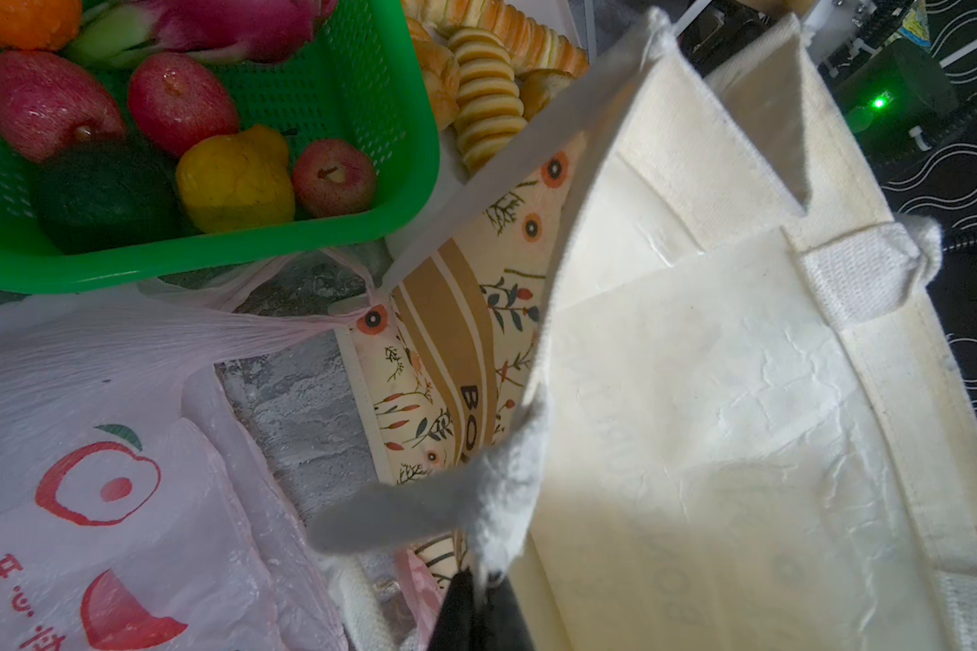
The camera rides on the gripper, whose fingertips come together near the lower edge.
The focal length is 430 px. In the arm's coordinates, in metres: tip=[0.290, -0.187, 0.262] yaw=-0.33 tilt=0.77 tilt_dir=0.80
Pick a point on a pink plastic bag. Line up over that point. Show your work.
Pink plastic bag: at (42, 456)
Spot straight below the gripper: (350, 494)
Error right in the picture: about -0.179 m
Error up in the picture: about 0.028 m
Picture right, in the arm's axes = (cos(yaw), sin(yaw)) = (cos(-0.33), sin(-0.33)) = (0.946, -0.324)
Picture up, in the arm's axes = (-sin(yaw), cos(yaw)) = (0.324, 0.946)
Move = error right * picture right + error up * picture up = -0.179 * (0.946, -0.324) + 0.028 * (0.324, 0.946) = (-0.160, 0.084) m
Target = tip + move = (0.290, -0.187) + (-0.160, 0.084) = (0.130, -0.103) m
Distance to move = sqrt((-0.160)^2 + 0.084^2) = 0.181 m
Already lined up (within 0.02 m)? 0.181 >= 0.02, so no
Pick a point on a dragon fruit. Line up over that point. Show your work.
Dragon fruit: at (223, 19)
Spot straight below the gripper: (350, 494)
Error right in the picture: about -0.101 m
Error up in the picture: about 0.280 m
Picture right, in the arm's axes = (cos(yaw), sin(yaw)) = (cos(-0.33), sin(-0.33)) = (0.946, -0.324)
Picture up, in the arm's axes = (-sin(yaw), cos(yaw)) = (0.324, 0.946)
Move = error right * picture right + error up * picture up = -0.101 * (0.946, -0.324) + 0.280 * (0.324, 0.946) = (-0.005, 0.298) m
Target = tip + move = (0.290, -0.187) + (-0.005, 0.298) = (0.285, 0.111) m
Distance to move = sqrt((-0.005)^2 + 0.298^2) = 0.298 m
Already lined up (within 0.02 m)? 0.298 >= 0.02, so no
